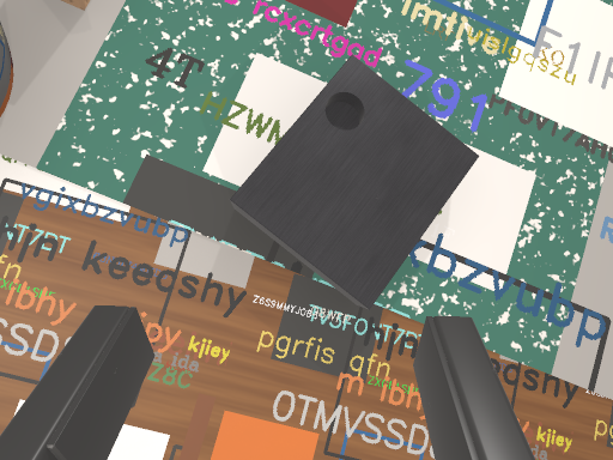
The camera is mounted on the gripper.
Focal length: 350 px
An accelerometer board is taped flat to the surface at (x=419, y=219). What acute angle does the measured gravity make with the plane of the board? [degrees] 90
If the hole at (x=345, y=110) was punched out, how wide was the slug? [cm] 1.9
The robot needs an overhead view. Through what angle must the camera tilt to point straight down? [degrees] 9
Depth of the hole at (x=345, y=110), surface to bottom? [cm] 1.0
